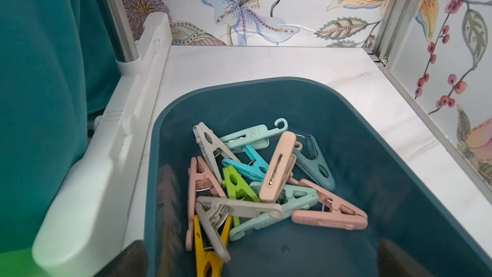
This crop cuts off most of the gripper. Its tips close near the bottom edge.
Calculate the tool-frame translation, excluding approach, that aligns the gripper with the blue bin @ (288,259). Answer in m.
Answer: 0.019m to the right, 0.068m down
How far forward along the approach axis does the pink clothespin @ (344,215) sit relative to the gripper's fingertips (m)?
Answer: approximately 0.071m
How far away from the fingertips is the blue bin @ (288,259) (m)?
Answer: approximately 0.085m
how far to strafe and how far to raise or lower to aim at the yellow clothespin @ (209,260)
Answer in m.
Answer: 0.035m to the left, 0.059m down
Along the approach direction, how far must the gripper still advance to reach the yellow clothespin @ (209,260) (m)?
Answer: approximately 0.039m
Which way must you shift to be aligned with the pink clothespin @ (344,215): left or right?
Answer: right
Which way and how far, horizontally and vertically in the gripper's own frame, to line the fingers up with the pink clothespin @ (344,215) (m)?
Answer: 0.064m to the right, 0.055m down
